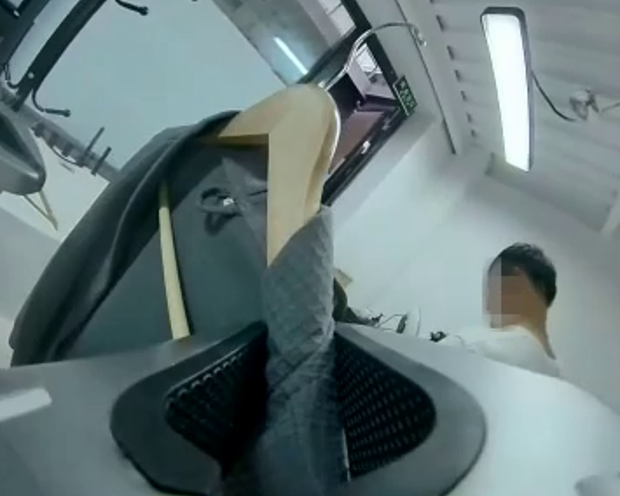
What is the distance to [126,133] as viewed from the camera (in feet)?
4.315

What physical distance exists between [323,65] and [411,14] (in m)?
0.718

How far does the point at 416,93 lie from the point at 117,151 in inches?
93.57

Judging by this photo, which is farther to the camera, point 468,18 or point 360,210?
point 360,210

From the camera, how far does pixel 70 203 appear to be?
1018mm

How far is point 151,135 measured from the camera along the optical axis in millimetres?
1402

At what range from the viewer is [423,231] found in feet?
7.848

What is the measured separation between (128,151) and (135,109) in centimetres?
27.2

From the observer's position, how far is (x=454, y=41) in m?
1.401

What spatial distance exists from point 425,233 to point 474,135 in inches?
44.49

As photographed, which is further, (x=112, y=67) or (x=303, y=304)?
(x=112, y=67)

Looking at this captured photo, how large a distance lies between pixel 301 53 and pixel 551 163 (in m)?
2.242

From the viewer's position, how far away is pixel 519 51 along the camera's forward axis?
0.771 m

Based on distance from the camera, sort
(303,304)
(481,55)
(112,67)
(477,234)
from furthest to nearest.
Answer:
(477,234) → (481,55) → (112,67) → (303,304)

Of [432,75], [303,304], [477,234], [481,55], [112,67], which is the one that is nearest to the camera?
[303,304]

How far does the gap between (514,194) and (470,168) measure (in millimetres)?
498

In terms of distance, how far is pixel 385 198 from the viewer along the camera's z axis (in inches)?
89.52

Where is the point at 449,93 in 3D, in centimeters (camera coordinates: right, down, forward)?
(121.2, -128.1, 183.8)

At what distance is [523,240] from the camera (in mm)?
1923

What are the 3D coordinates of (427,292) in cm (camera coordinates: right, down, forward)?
(104.4, 42.0, 227.4)

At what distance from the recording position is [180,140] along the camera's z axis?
155mm

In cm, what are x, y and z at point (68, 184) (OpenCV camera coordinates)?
(-126.6, -28.3, 105.9)

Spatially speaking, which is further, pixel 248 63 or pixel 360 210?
pixel 360 210
